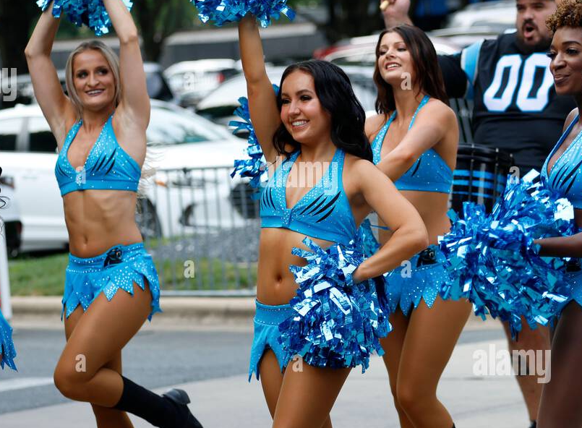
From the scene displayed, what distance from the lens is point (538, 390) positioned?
6.22m

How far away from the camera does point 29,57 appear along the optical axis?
5.81 m

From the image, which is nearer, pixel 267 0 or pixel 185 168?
pixel 267 0

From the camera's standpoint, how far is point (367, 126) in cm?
572

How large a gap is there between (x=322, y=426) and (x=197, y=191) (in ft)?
26.0

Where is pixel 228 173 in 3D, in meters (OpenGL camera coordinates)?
(-0.56, 0.36, -12.42)

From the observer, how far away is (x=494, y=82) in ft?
21.0

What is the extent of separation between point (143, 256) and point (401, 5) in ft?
5.24

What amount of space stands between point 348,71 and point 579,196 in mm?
12558

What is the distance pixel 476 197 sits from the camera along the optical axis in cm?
600

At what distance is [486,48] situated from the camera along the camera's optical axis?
21.3 feet

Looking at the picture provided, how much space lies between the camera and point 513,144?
6.29 metres

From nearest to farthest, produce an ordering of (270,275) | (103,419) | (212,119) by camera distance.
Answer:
(270,275) < (103,419) < (212,119)

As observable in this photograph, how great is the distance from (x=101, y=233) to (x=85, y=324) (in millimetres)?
380

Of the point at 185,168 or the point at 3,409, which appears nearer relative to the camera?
the point at 3,409

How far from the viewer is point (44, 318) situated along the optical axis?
12038 millimetres

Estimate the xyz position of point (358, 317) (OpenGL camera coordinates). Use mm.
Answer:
(209, -323, -4363)

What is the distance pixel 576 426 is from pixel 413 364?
104 centimetres

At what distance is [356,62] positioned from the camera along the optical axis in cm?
1804

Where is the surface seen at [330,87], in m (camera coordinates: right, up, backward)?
(0.13, 0.43, -4.71)

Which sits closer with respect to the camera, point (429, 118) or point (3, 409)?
point (429, 118)

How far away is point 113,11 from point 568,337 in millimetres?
2316

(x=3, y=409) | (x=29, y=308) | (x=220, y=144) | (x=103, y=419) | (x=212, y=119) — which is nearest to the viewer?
(x=103, y=419)
